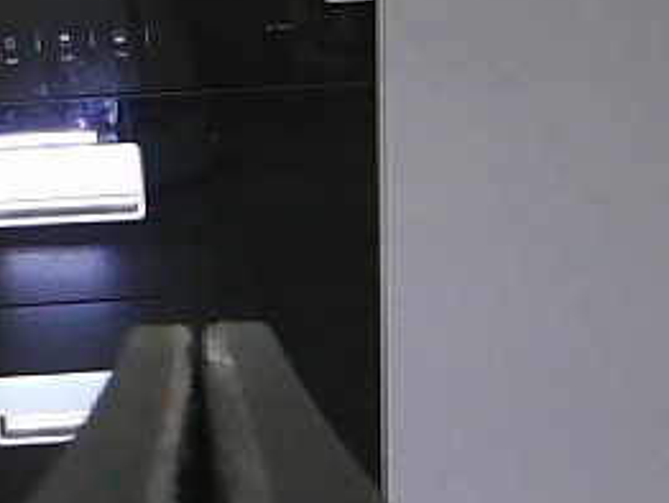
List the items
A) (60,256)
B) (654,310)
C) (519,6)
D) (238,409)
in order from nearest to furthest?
1. (238,409)
2. (519,6)
3. (60,256)
4. (654,310)

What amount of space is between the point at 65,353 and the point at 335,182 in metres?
0.306

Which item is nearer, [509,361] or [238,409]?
[238,409]

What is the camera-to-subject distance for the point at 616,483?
4.420 ft

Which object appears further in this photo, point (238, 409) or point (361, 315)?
point (361, 315)

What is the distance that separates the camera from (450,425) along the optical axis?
1.296 meters

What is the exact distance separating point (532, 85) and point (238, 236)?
0.958 feet

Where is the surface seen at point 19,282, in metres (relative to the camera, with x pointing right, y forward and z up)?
(-0.289, 1.175, -0.030)

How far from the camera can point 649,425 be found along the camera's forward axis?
1.315 metres

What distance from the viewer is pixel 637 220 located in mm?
1198

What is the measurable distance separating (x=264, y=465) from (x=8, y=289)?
1.123m

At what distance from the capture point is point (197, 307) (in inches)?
47.56

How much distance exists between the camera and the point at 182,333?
117 mm

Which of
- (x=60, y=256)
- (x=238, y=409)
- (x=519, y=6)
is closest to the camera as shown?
(x=238, y=409)

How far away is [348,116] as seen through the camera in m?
1.128

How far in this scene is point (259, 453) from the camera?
0.096m

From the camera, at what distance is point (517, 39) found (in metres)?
1.101

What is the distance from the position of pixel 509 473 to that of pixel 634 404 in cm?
13.9

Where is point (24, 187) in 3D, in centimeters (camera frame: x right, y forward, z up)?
(-27.5, 112.9, 5.5)

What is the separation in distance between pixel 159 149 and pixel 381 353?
0.977 feet

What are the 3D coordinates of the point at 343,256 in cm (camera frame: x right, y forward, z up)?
(0.8, 119.5, -0.5)

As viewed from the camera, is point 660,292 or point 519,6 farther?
point 660,292

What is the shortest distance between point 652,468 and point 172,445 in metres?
1.300
